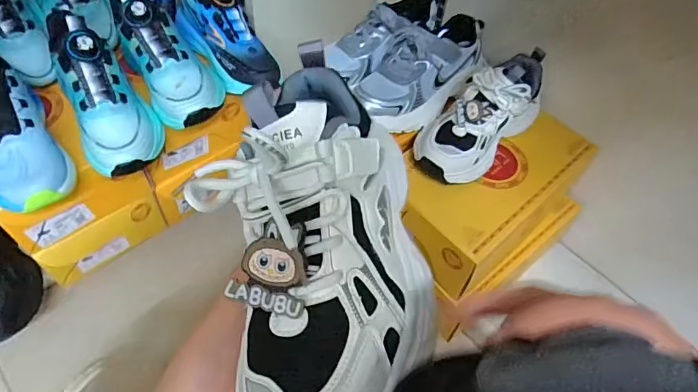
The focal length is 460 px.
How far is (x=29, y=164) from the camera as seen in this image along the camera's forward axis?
543 millimetres

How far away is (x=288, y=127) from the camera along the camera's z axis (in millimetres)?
235

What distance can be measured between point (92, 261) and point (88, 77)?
1.039ft

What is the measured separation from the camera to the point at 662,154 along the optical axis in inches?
27.08

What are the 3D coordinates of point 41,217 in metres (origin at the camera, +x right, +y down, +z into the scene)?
(-0.421, 0.029, 0.630)

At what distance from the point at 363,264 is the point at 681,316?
0.795 meters

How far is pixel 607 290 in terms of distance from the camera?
0.844 meters

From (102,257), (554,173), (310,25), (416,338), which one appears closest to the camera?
(416,338)

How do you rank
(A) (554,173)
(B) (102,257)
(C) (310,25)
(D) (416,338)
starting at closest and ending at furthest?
(D) (416,338)
(A) (554,173)
(B) (102,257)
(C) (310,25)

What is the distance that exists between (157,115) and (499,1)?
546 mm

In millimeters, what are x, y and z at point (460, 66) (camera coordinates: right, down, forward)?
(169, -195, 694)

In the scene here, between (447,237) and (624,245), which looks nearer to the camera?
(447,237)

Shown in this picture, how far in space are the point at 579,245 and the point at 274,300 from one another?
79.9cm

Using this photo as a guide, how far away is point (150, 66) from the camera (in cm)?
64.0

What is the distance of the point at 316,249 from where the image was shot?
224 millimetres

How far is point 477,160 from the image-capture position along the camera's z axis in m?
0.630

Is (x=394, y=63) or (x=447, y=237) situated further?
(x=394, y=63)

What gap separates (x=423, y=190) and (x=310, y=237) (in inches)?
16.91

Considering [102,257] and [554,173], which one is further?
[102,257]

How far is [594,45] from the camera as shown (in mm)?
670

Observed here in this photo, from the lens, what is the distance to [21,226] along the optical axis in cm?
61.1

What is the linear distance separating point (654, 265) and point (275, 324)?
31.20 inches

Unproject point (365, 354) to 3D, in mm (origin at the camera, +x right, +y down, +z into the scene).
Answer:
(8, 73, 211)
